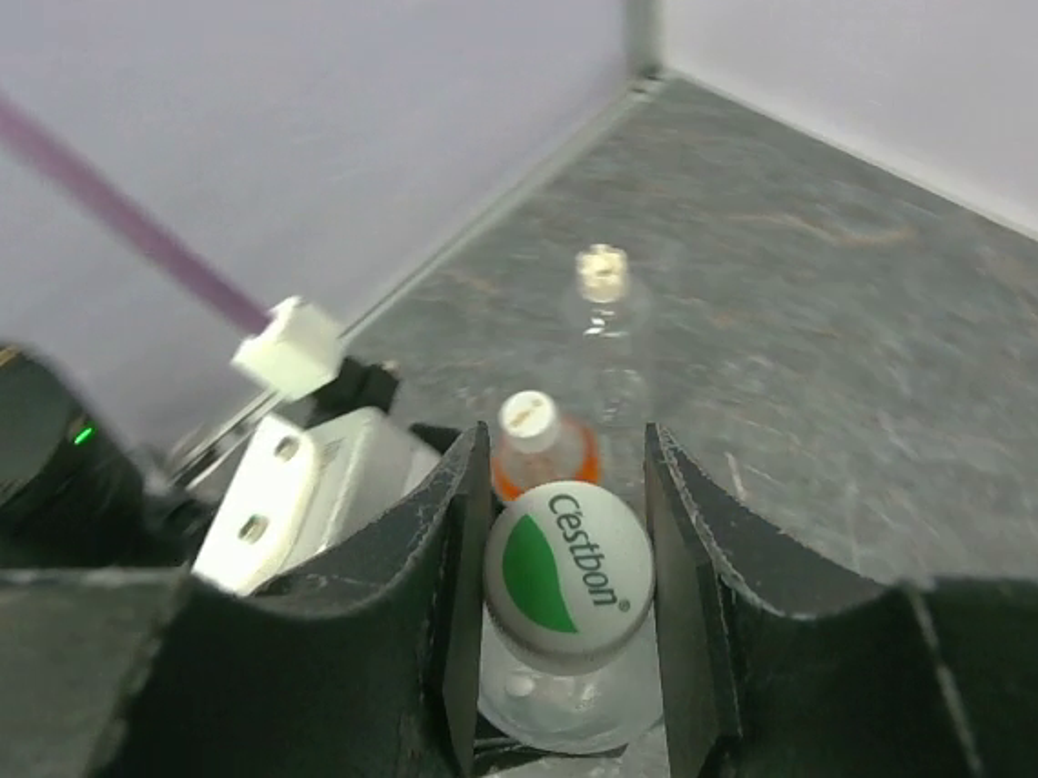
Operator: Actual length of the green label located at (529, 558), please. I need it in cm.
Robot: ~1.9 centimeters
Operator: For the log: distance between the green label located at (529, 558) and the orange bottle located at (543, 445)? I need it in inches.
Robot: ~10.5 inches
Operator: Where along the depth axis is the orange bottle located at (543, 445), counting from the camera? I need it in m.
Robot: ~0.387 meters
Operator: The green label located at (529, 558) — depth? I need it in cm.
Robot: ~12.2 centimeters
